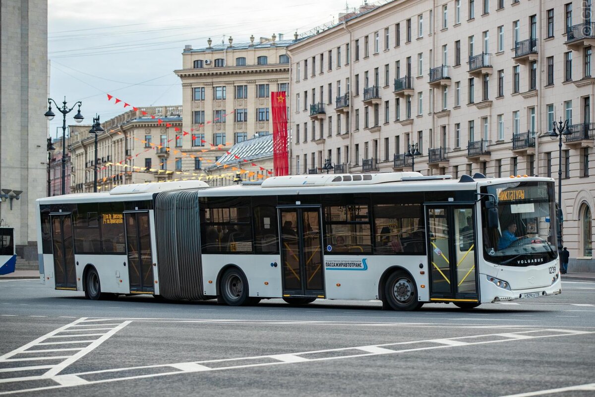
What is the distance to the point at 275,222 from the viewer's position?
2344cm

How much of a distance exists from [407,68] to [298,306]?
49425mm

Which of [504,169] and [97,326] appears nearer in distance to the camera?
[97,326]

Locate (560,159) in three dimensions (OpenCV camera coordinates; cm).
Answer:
(1267, -188, 4900)

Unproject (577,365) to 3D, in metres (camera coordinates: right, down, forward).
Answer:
(3.08, 1.84, 11.17)

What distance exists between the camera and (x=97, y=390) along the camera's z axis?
1028 cm

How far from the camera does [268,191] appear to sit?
934 inches

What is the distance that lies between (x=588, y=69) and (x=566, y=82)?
5.52 feet

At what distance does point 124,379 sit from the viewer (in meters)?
10.9

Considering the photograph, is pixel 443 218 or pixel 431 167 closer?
pixel 443 218

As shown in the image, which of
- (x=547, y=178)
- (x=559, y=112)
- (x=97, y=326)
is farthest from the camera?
(x=559, y=112)

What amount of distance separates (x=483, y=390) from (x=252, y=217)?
14567 millimetres

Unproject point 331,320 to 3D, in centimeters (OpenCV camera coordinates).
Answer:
(64, 226, 1881)

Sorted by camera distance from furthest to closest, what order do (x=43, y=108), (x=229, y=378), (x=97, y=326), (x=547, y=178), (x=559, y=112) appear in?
(x=43, y=108), (x=559, y=112), (x=547, y=178), (x=97, y=326), (x=229, y=378)

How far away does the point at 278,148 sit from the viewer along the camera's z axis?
64.2m

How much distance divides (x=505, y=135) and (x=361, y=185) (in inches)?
1567

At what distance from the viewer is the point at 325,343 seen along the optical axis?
46.9 feet

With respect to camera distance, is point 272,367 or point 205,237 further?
point 205,237

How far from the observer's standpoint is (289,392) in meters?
9.87

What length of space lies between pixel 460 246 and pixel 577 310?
272cm

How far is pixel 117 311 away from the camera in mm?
22594

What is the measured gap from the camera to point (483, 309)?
72.6ft

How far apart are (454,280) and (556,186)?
3661 cm
